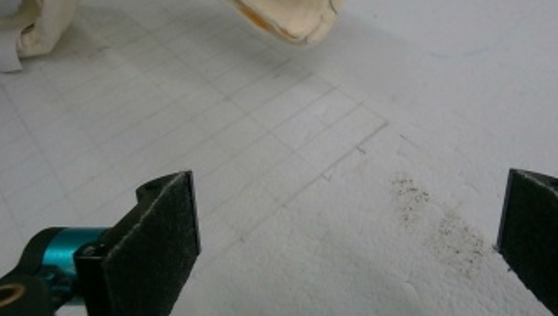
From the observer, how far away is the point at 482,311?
0.416 ft

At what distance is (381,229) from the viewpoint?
0.153 metres

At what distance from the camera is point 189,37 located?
0.872 ft

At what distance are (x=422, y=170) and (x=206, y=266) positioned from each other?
104 mm

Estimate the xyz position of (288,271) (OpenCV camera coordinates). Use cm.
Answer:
(0.4, 4.5, 14.7)

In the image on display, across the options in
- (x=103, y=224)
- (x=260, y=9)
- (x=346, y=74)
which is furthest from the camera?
(x=346, y=74)

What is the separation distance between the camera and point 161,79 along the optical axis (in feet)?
0.782

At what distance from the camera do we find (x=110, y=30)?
0.933 feet

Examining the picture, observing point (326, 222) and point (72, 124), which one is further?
point (72, 124)

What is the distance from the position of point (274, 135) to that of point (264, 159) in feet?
0.054

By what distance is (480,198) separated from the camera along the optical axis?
15.7 cm

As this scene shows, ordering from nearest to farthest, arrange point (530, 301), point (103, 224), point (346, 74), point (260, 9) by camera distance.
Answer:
1. point (530, 301)
2. point (103, 224)
3. point (260, 9)
4. point (346, 74)

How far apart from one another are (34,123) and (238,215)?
142mm

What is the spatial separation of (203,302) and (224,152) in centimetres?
7.6

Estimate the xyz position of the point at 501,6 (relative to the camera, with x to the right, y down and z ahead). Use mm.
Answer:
(150, -102, 248)

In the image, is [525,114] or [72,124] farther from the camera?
[72,124]

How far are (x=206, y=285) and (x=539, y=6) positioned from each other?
0.269 meters

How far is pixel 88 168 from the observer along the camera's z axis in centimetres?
19.8

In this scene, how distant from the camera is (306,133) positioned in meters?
0.194

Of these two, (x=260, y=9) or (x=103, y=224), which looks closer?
(x=103, y=224)

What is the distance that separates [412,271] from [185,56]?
0.190 meters

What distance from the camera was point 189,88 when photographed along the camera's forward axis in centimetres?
23.0

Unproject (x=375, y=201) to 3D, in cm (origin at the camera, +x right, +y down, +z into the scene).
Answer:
(4.2, 1.9, 16.3)
